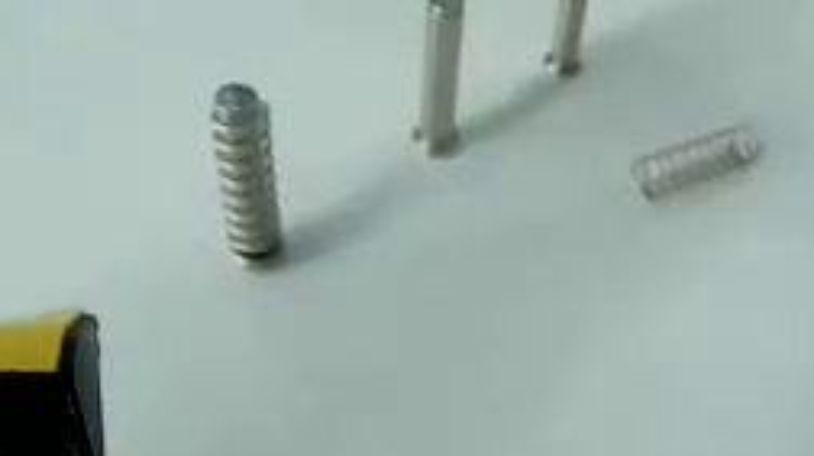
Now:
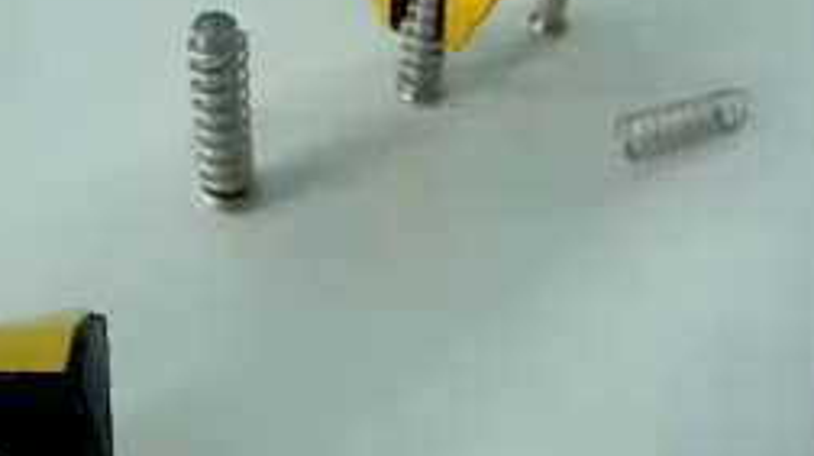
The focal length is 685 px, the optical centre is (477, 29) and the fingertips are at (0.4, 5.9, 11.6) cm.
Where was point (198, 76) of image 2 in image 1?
[222, 146]
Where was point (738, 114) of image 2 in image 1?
[751, 147]
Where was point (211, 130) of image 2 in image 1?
[237, 196]
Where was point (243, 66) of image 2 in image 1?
[266, 135]
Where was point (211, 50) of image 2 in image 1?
[234, 122]
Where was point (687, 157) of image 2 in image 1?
[702, 194]
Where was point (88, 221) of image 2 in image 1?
[117, 285]
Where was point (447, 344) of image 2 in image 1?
[471, 391]
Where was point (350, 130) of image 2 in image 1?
[371, 186]
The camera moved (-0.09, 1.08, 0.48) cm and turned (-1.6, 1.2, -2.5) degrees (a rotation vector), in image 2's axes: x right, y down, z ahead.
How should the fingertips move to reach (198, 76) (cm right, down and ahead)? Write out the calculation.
Match in image 1: (222, 146)
Lens distortion: too large to triangulate
Depth ≈ 16.0 cm
Right of the camera ≈ -6.9 cm
Down from the camera ≈ 1.2 cm
Offset = (right, down, depth) - fingertips = (-6.9, 1.2, 16.0) - (0.4, 5.9, 11.6) = (-7.3, -4.7, 4.4) cm
Between the fingers? no
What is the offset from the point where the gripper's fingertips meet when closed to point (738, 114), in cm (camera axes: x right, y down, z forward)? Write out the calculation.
Match in image 1: (751, 147)
Lens distortion: too large to triangulate
Depth ≈ 24.5 cm
Right of the camera ≈ 9.9 cm
Down from the camera ≈ 3.2 cm
Offset = (right, down, depth) - fingertips = (9.9, 3.2, 24.5) - (0.4, 5.9, 11.6) = (9.5, -2.7, 12.9) cm
Between the fingers? no
